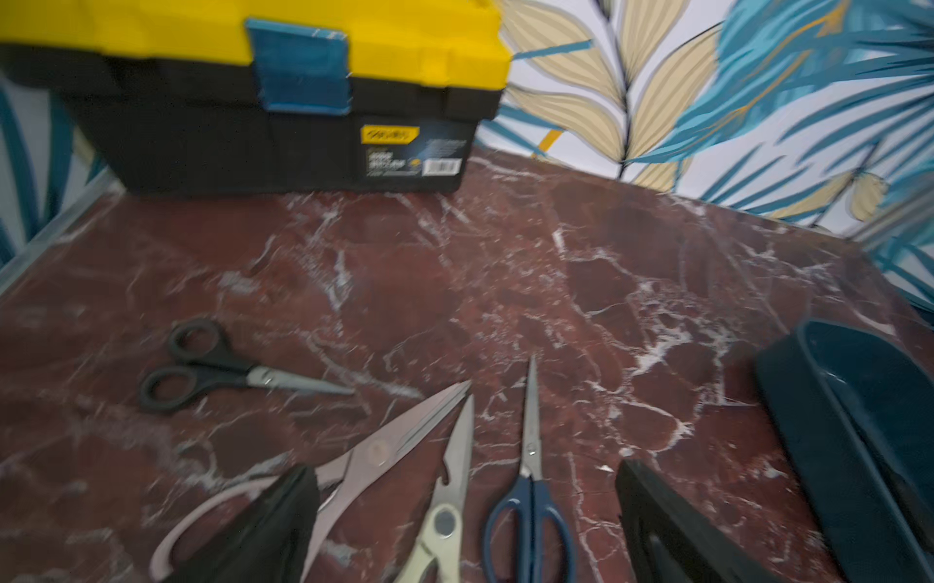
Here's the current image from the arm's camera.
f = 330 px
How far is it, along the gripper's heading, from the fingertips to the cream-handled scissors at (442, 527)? 2.5 inches.
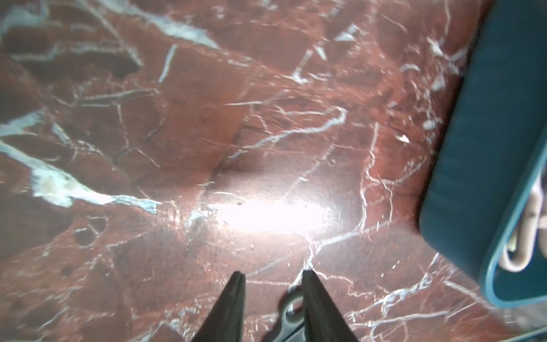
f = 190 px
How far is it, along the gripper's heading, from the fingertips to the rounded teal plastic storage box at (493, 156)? 2.3 inches.
